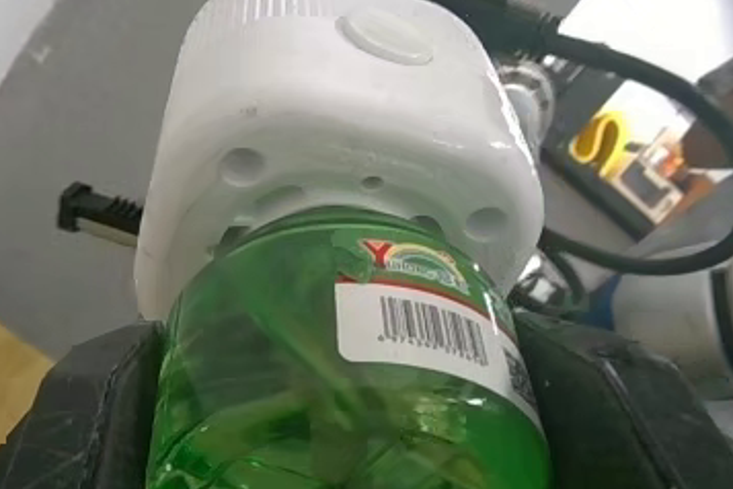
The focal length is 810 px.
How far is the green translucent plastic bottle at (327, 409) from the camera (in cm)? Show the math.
Physical span ≈ 3.7 cm
Endpoints: (157, 409), (532, 409)
Span in the image = 532 - 157 = 375 px
Depth = focal length * physical span / span in the image = 810 * 3.7 / 375 = 8.0 cm
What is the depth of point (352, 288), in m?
0.080
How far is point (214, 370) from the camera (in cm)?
8.0
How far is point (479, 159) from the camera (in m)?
0.097
